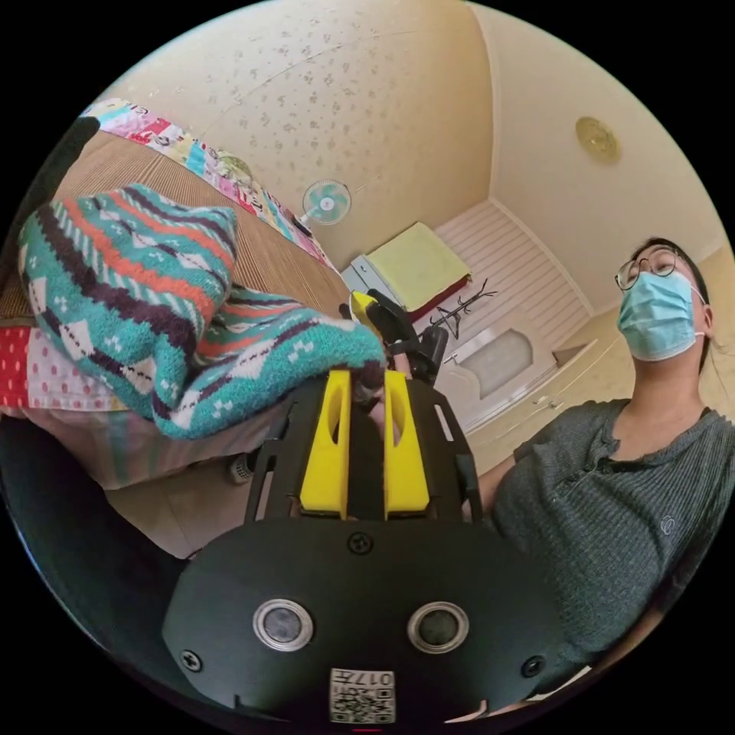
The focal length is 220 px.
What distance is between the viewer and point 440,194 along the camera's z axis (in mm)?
2273

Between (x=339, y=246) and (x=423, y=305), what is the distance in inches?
52.33

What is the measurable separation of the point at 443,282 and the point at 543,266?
178.4 cm

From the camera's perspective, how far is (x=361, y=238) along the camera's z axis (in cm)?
253.3

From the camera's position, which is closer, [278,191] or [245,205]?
[245,205]

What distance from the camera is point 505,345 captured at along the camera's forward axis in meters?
2.620

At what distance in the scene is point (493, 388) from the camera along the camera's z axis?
104.78 inches

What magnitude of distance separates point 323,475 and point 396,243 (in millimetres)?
3315

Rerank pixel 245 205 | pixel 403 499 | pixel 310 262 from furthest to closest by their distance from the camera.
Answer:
1. pixel 310 262
2. pixel 245 205
3. pixel 403 499

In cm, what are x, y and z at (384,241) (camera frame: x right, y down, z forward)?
(18.5, -193.9, 278.6)

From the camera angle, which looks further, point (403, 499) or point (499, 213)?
point (499, 213)

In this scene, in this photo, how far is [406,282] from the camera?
8.833 ft

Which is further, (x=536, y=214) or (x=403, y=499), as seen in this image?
(x=536, y=214)

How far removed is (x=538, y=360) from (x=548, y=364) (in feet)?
0.558

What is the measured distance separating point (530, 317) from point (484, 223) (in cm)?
167.4

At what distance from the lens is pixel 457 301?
2.777 meters

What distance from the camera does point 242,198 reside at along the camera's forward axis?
2.738 feet

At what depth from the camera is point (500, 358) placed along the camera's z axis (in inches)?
103.92

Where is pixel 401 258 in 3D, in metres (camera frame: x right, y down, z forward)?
(0.408, -1.614, 2.718)

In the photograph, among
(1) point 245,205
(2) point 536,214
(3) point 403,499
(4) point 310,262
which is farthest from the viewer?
(2) point 536,214

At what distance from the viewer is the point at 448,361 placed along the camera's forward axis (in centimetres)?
280.4

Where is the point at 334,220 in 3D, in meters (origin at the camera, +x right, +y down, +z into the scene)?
(-0.346, -1.412, 1.667)

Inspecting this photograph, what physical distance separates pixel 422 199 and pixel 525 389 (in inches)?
114.77
